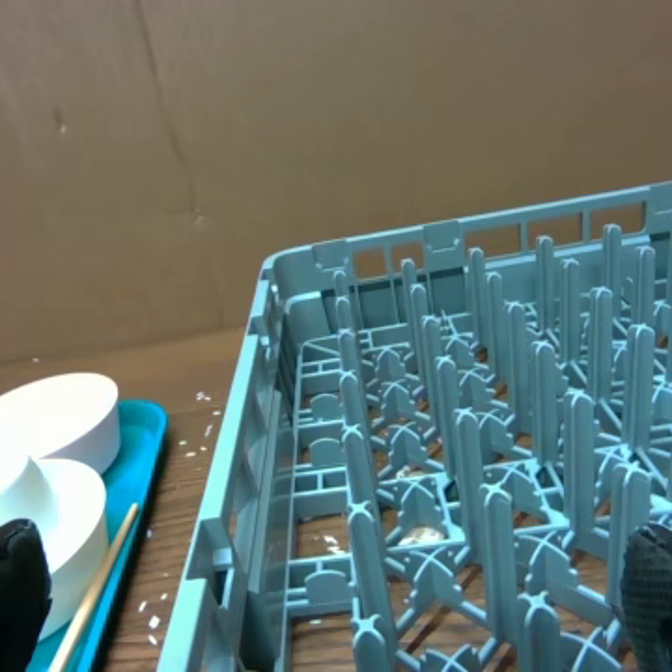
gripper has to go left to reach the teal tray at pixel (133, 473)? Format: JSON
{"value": true}
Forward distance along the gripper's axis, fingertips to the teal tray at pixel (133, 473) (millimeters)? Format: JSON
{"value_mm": 273}
